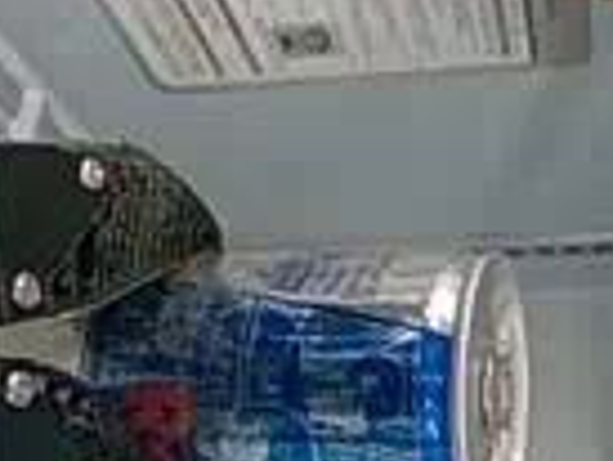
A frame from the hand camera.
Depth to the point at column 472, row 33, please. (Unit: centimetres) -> Roughly 34.3 centimetres.
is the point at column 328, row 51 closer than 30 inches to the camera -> yes
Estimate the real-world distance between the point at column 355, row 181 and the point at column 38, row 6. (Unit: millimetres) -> Best guess: 139 millimetres.
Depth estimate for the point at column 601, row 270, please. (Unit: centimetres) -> Maybe 46.2 centimetres.
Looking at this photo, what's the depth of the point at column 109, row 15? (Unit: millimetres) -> Depth: 363 millimetres.
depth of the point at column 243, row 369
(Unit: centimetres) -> 17.5 centimetres or so.
